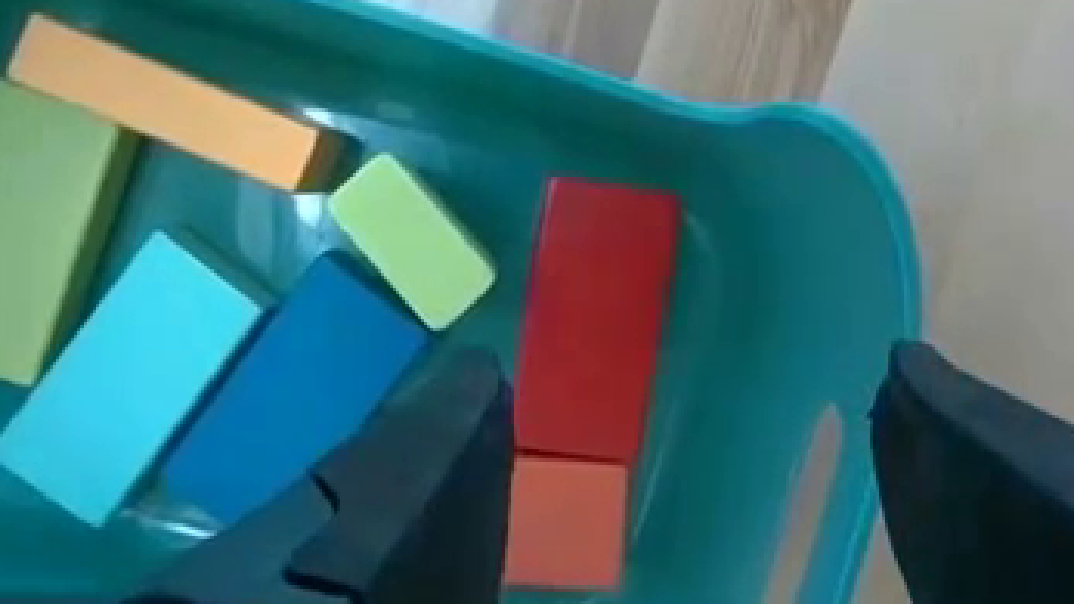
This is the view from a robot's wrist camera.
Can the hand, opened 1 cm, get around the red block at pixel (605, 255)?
no

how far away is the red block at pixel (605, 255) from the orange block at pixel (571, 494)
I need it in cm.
Around 5.2 cm.

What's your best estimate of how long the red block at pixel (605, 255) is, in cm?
My estimate is 6.1 cm.

